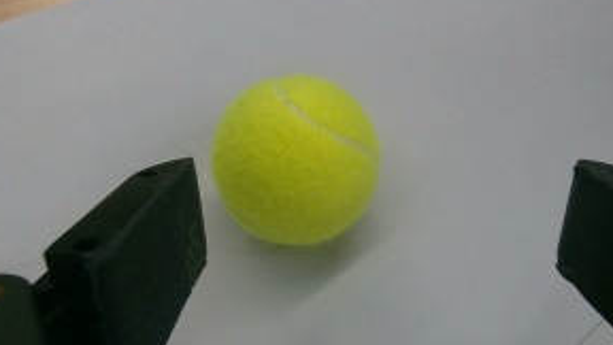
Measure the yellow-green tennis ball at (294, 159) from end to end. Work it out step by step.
Real span ~ 6.0 cm
Edges: (294, 77), (294, 243)
Span in the image = 243 - 77 = 166 px
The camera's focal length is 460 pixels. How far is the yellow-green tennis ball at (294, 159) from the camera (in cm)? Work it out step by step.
Distance = focal length * real span / span in the image = 460 * 6.0 / 166 = 16.6 cm
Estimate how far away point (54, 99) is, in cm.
22.3
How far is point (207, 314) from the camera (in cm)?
18.7
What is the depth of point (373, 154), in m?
0.177
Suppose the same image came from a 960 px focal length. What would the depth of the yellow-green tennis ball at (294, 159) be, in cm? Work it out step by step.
Distance = focal length * real span / span in the image = 960 * 6.0 / 166 = 34.7 cm
